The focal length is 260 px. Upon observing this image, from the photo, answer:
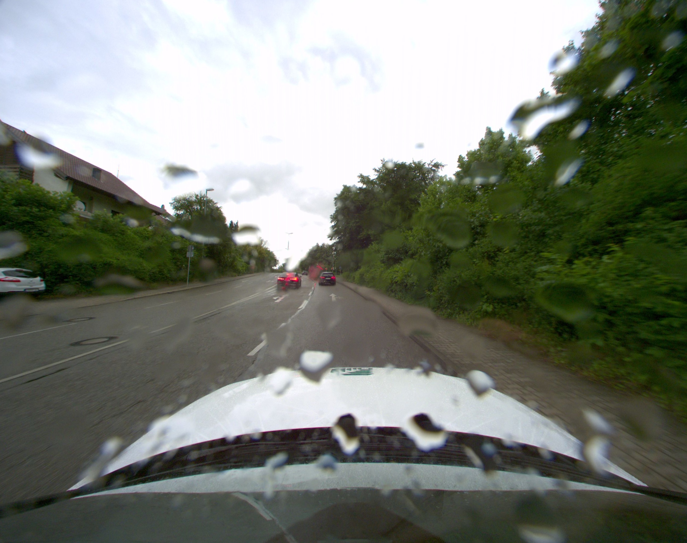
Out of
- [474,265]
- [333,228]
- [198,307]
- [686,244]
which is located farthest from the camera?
[333,228]

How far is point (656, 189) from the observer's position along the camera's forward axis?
3.82m

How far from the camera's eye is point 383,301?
475 inches

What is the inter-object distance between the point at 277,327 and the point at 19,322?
8.66 metres

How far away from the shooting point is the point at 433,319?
762cm

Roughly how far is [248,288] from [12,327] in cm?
1470

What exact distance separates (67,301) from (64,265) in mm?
2331

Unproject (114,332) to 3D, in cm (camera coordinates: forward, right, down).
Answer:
(668, -609, 159)

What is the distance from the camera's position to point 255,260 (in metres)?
74.9

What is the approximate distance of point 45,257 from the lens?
13.1 meters

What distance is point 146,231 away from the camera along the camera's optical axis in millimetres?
21823

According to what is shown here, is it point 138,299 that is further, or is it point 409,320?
point 138,299

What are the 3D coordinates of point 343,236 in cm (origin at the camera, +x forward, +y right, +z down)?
(4601, -81, -591)

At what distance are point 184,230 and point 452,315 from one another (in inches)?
1230

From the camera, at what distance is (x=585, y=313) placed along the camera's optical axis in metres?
3.63

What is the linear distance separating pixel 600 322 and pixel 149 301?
17.1 metres

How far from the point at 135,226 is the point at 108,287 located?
12.0m

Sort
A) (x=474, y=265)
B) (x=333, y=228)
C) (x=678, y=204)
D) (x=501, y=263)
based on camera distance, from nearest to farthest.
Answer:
(x=678, y=204) < (x=501, y=263) < (x=474, y=265) < (x=333, y=228)

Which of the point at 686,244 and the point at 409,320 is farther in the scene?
the point at 409,320

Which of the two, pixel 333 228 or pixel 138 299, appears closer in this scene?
pixel 138 299

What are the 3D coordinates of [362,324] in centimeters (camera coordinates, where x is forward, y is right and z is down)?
(744, 41, 156)

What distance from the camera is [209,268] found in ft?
107

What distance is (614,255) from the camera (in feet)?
11.8
